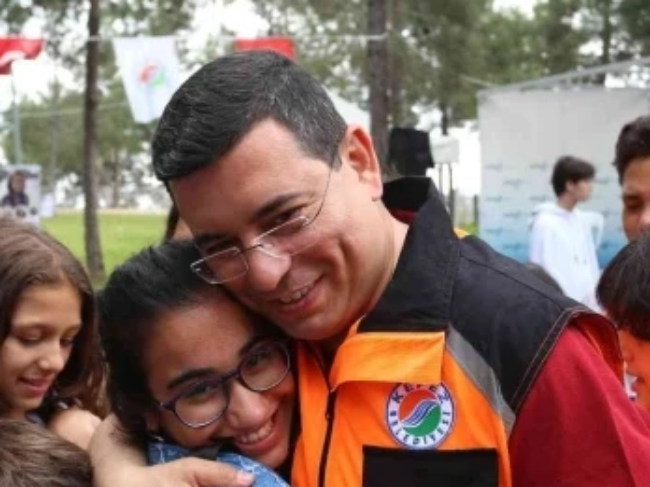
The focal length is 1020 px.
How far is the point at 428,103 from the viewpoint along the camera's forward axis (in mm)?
31679

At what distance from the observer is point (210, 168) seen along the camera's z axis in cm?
143

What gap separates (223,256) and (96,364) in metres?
0.96

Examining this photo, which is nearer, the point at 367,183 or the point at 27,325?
the point at 367,183

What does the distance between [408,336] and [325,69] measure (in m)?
33.6

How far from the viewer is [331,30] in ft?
104

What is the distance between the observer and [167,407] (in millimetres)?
1587

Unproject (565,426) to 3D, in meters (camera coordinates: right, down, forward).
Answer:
(0.29, 0.23, 1.24)

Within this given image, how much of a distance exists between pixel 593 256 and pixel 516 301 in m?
7.51

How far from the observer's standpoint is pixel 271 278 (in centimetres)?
142

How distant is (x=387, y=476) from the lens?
133 centimetres

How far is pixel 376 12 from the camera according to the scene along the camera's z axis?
1268cm

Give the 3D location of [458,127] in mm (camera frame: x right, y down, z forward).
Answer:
(4362, -3767, 33597)

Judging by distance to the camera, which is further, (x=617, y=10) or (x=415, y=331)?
(x=617, y=10)

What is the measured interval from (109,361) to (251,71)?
0.54 m

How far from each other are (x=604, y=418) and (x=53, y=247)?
4.68 feet

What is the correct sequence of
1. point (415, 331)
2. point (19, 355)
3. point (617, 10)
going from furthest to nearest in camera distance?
point (617, 10) → point (19, 355) → point (415, 331)

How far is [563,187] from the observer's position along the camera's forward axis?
814 centimetres

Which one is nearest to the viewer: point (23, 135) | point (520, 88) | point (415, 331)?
point (415, 331)

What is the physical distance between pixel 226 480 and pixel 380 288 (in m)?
0.36

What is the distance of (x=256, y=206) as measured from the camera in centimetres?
142

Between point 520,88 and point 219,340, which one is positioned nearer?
point 219,340

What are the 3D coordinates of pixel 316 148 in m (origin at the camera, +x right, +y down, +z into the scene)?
(-0.01, -0.14, 1.48)
